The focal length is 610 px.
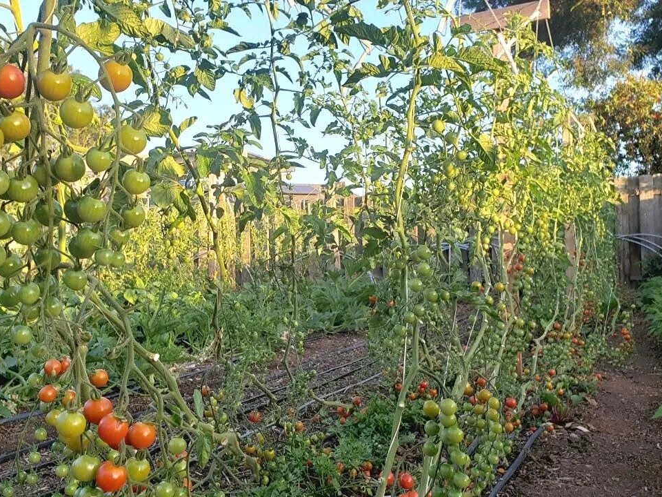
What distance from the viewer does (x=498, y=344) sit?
244 centimetres

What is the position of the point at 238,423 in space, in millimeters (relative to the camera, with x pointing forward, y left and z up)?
(2966, 446, -846)

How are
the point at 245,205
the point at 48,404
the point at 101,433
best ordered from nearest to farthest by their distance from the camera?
the point at 101,433
the point at 48,404
the point at 245,205

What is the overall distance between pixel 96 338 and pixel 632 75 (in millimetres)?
10388

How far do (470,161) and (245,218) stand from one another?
2.70 feet

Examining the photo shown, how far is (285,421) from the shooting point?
2305 mm

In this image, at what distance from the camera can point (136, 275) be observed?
6.24 meters

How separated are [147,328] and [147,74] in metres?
3.67

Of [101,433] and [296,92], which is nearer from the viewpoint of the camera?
[101,433]

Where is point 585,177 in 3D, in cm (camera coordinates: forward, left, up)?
(409, -169, 47)

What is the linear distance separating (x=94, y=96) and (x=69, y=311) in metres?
1.39

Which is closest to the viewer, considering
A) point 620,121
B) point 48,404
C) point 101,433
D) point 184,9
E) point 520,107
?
point 101,433

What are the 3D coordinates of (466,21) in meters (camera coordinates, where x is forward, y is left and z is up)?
(3.13, -0.69, 1.16)

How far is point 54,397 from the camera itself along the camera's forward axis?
844 millimetres

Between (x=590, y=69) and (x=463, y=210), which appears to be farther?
(x=590, y=69)

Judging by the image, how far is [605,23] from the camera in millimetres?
12517

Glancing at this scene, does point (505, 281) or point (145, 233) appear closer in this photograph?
point (505, 281)

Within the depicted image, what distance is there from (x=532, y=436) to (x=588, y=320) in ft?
6.79

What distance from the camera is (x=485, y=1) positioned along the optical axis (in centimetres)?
325

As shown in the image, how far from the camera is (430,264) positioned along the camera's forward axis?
198 cm

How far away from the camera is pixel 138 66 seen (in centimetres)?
120

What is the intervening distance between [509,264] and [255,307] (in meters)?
2.10

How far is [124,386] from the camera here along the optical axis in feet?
2.48
